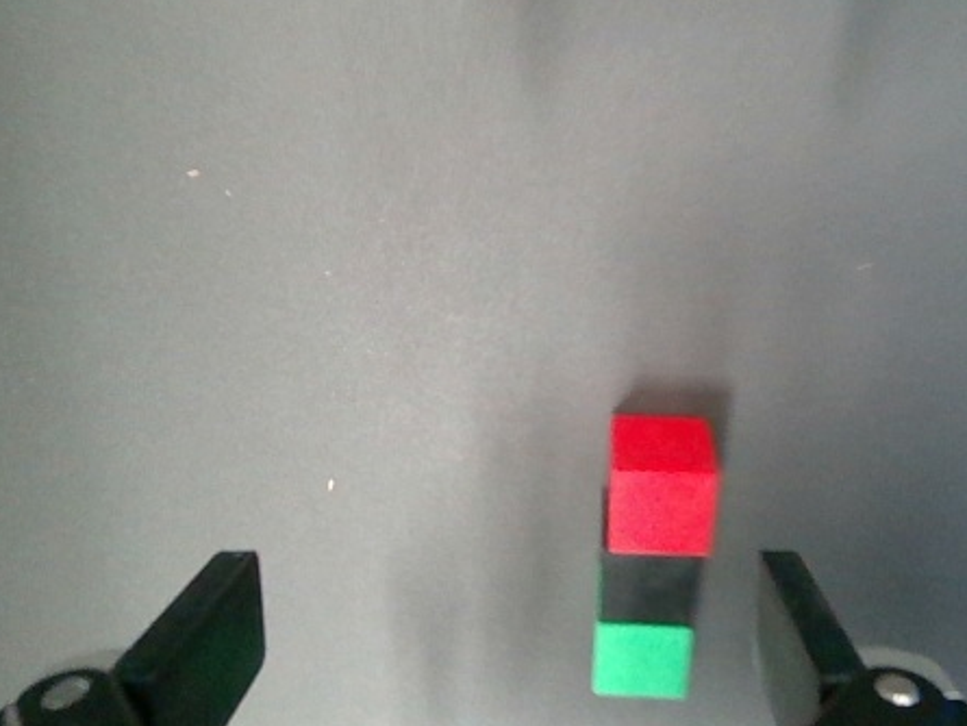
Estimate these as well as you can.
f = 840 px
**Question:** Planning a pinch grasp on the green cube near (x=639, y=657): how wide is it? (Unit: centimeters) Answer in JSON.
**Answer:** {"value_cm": 3.7}

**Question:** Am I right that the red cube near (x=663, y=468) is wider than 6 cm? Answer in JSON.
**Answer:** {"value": false}

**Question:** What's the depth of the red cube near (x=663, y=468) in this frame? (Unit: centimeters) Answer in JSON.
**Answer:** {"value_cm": 26.8}

